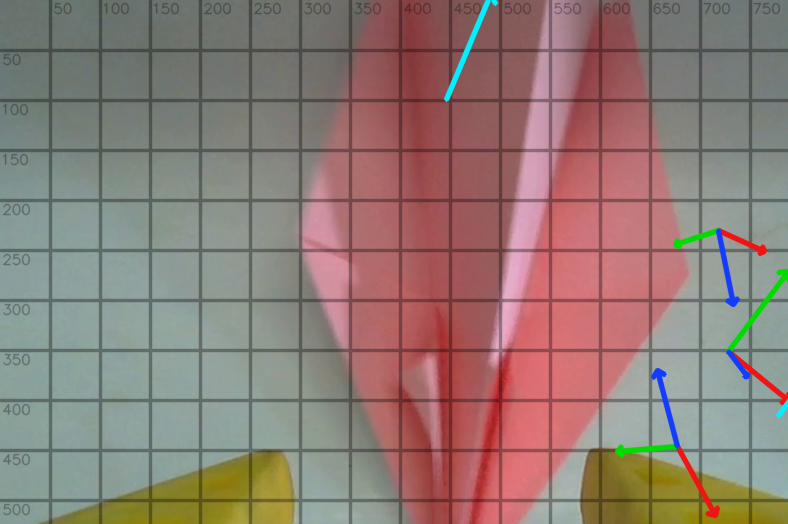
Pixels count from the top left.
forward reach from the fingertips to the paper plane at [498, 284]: 7.5 cm
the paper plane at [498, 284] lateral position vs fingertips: 1.8 cm to the right
